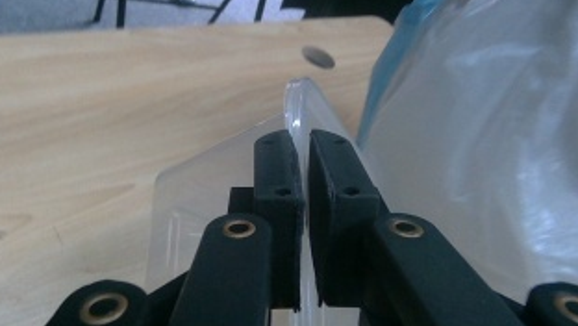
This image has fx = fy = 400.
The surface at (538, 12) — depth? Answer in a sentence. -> The range from the camera to the surface at (538, 12) is 17.4 centimetres.
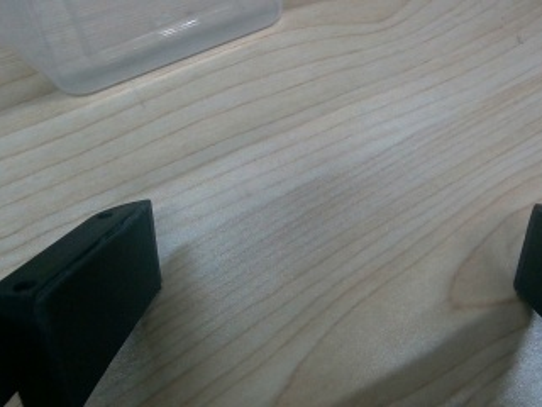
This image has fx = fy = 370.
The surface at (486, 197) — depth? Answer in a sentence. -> The range from the camera to the surface at (486, 197) is 10.4 centimetres.
